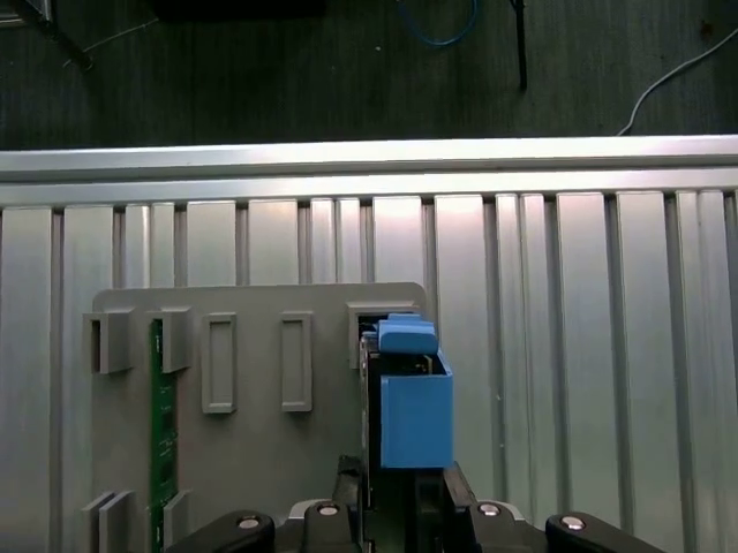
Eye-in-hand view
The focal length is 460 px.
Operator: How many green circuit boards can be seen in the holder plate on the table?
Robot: One
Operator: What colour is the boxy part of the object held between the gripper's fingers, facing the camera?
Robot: Bright blue
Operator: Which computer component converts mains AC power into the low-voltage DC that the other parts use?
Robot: The power supply unit
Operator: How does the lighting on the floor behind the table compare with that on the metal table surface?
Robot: The floor is much darker than the brightly lit metal table.
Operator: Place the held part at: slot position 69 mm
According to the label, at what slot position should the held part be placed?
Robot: The held part should be placed at slot position 69 mm.
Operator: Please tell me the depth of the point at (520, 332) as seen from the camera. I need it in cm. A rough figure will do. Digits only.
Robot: 29
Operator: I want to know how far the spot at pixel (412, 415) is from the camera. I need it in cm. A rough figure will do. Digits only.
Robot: 13
